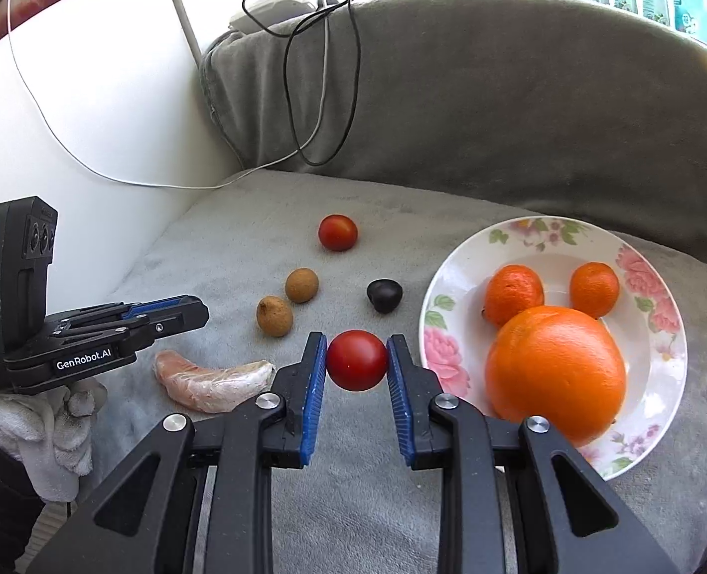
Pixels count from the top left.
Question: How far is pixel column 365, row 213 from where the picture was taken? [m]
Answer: 0.285 meters

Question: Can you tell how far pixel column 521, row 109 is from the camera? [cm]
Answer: 19.5 centimeters

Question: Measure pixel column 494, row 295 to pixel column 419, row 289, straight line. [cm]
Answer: 6.5 centimeters

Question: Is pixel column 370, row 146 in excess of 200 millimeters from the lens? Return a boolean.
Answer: true

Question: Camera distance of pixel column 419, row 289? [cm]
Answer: 21.6 centimeters

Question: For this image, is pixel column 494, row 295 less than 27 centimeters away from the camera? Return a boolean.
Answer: true

